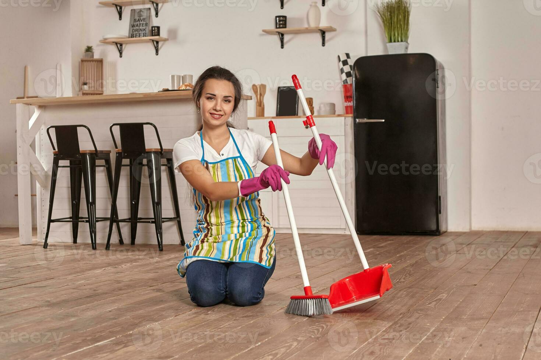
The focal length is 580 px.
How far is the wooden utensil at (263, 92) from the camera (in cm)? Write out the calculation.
Edges: (262, 83), (262, 101)
Real size ≈ 16.8 cm
Size in the image = 101 − 83 = 18 px
Distance = focal length × real size ÷ size in the image = 580 × 16.8 ÷ 18 = 541.3 cm
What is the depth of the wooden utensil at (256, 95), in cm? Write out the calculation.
Edges: (252, 84), (258, 105)
Real size ≈ 20.6 cm
Size in the image = √((258 − 252)² + (105 − 84)²) = 22 px
Distance = focal length × real size ÷ size in the image = 580 × 20.6 ÷ 22 = 543.1 cm
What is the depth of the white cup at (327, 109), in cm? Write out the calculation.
Edges: (318, 109), (335, 109)
Real size ≈ 15.2 cm
Size in the image = 335 − 318 = 17 px
Distance = focal length × real size ÷ size in the image = 580 × 15.2 ÷ 17 = 518.6 cm
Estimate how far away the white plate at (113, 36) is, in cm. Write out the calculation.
Edges: (102, 37), (127, 35)
Real size ≈ 25.5 cm
Size in the image = √((127 − 102)² + (37 − 35)²) = 25 px
Distance = focal length × real size ÷ size in the image = 580 × 25.5 ÷ 25 = 591.6 cm
